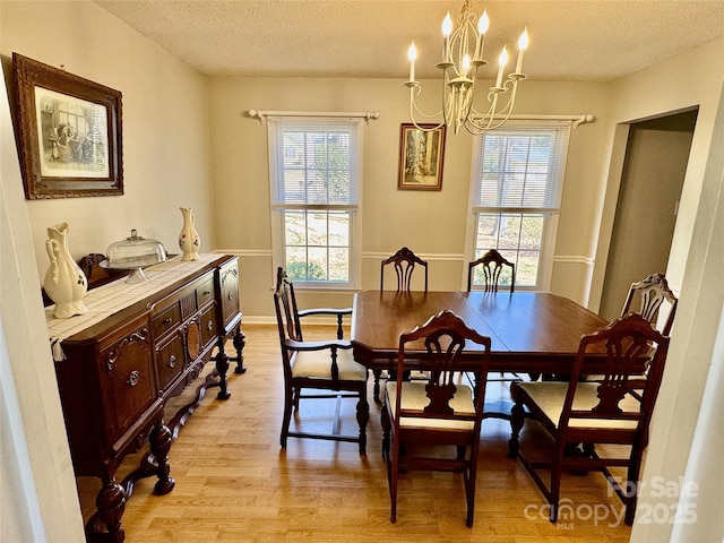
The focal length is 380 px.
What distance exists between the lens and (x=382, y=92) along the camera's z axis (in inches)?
142

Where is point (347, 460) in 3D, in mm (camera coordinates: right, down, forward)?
(-80, 1069, 2119)

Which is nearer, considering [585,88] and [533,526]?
[533,526]

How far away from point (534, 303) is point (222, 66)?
3245 millimetres

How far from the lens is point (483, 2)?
210 cm

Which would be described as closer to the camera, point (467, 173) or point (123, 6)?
point (123, 6)

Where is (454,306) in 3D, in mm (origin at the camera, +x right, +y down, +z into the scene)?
(632, 237, 2576)

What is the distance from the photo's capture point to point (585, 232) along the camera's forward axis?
3.90 m

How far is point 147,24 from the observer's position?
244cm

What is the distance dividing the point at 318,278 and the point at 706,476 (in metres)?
3.70

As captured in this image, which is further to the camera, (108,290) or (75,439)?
(108,290)

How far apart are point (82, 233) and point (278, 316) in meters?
1.15

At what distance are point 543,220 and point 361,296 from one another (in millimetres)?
2333

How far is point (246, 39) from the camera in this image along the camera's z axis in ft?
8.77

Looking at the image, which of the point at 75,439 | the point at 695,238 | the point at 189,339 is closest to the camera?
the point at 695,238

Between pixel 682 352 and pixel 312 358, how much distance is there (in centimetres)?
196

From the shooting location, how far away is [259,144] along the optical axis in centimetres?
375

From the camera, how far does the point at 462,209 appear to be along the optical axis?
151 inches

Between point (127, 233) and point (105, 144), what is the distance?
56cm

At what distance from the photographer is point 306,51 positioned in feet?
9.54

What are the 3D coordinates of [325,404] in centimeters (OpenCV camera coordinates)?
(-26, 94, 266)

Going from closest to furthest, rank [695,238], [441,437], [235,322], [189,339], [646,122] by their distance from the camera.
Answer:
[695,238], [441,437], [189,339], [235,322], [646,122]

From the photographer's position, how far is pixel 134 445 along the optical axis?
5.18 ft
